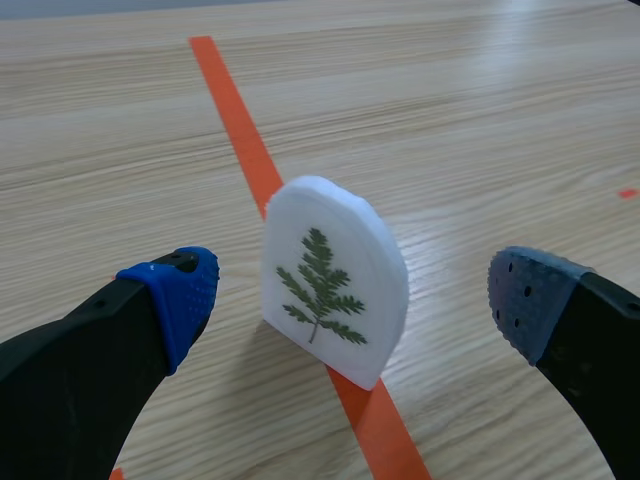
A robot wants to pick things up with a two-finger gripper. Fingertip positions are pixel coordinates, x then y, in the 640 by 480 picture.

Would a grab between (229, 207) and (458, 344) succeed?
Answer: Yes

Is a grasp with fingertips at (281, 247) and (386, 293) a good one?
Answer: No

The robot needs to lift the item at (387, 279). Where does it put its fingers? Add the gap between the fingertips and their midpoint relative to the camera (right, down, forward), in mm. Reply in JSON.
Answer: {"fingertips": [[269, 329], [392, 225]], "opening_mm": 57, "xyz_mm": [5, 7, 122]}

